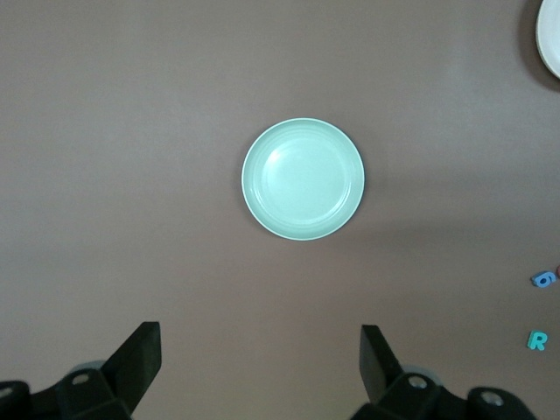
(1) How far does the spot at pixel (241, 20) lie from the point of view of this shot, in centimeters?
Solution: about 54 centimeters
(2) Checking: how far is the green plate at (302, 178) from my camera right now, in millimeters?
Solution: about 573 millimeters
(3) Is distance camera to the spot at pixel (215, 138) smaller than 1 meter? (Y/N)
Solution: Y
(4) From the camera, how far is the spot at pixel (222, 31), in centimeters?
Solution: about 54 centimeters
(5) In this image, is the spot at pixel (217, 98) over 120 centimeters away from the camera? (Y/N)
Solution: N
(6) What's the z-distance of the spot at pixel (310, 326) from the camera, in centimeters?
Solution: about 62 centimeters
